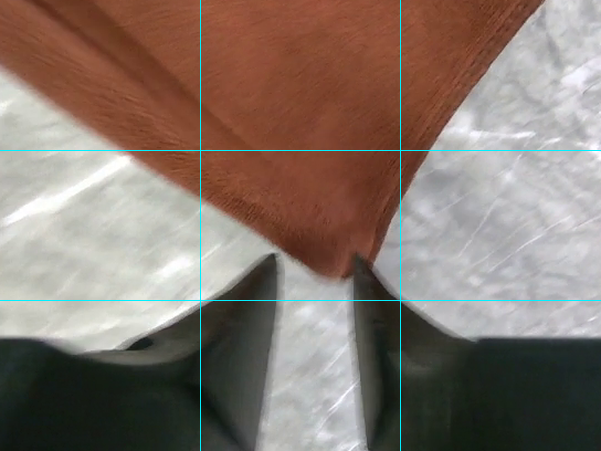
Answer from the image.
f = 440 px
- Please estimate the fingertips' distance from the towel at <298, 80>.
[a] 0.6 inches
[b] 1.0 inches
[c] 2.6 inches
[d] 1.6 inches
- c
